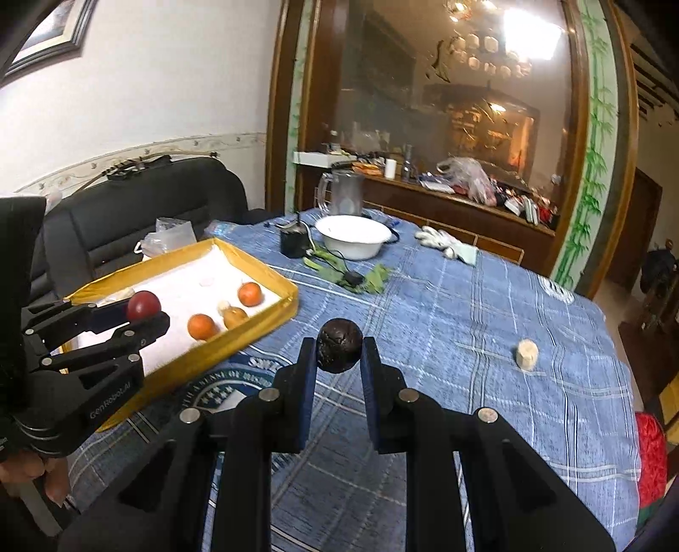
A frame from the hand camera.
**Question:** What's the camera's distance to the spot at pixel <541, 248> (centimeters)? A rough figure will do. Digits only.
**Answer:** 74

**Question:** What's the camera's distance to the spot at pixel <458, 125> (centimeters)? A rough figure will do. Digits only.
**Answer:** 86

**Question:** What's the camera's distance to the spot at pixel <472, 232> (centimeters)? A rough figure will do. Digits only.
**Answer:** 85

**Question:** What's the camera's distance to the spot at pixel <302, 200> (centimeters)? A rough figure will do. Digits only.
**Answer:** 130

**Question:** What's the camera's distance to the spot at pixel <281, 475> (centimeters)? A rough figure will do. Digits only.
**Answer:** 17

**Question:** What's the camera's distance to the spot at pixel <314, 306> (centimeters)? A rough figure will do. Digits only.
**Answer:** 37

